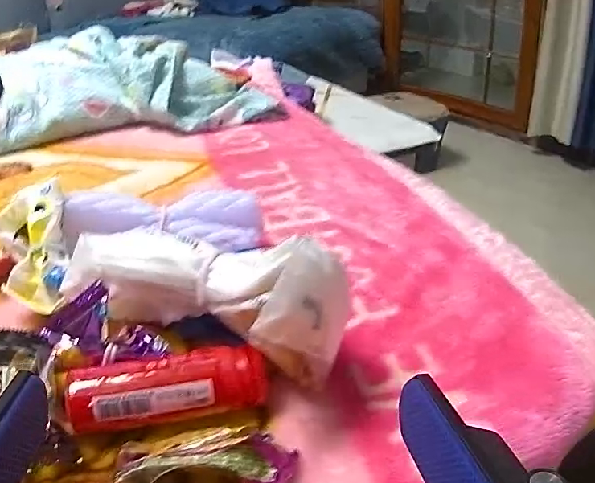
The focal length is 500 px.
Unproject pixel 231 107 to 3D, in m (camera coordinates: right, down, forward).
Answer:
(-0.079, -0.165, 0.588)

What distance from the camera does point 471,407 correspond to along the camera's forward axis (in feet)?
0.785

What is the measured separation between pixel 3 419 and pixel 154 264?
0.577 ft

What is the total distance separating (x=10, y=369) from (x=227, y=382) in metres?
0.110

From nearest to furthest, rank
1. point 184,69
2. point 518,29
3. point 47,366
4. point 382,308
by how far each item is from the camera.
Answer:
point 47,366 < point 382,308 < point 184,69 < point 518,29

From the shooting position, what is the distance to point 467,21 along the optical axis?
2.267 m

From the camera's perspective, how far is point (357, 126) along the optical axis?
1.008 m

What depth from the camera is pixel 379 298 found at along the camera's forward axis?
32.0cm

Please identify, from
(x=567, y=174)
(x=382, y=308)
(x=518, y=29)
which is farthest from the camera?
(x=518, y=29)

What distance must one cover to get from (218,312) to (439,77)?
259.3cm

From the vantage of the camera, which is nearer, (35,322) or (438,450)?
(438,450)

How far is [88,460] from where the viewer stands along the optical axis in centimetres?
20.4

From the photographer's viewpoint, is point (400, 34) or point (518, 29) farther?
point (400, 34)

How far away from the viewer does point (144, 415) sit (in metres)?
0.212

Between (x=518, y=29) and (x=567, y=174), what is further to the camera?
(x=518, y=29)

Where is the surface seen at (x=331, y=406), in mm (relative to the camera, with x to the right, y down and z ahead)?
(19, 83, 242)

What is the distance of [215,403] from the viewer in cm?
22.2

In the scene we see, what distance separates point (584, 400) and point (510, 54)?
2.386 meters

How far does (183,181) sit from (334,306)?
0.938 feet

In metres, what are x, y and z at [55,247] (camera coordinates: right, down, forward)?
(-0.162, 0.004, 0.304)

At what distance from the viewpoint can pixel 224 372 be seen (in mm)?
226

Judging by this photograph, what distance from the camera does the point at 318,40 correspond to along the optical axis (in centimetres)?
197.4
